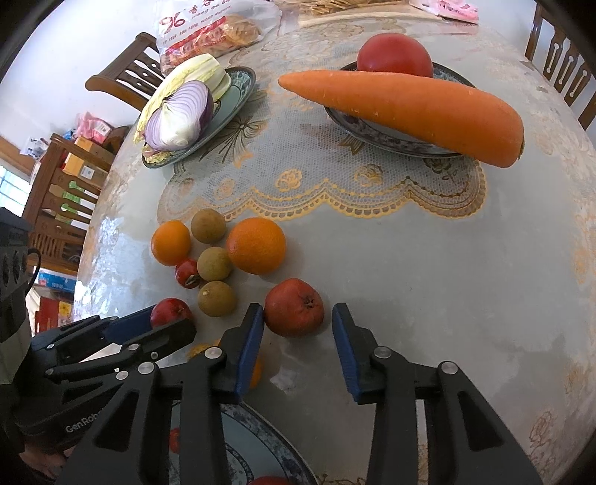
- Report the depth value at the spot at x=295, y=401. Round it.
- 12 centimeters.
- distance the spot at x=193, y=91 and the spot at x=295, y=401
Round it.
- 28 centimeters.
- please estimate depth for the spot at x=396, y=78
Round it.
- 10 centimeters.
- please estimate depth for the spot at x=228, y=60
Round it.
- 30 centimeters.
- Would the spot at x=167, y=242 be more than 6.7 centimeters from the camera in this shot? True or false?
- True.
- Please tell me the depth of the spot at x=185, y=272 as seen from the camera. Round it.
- 15 centimeters.
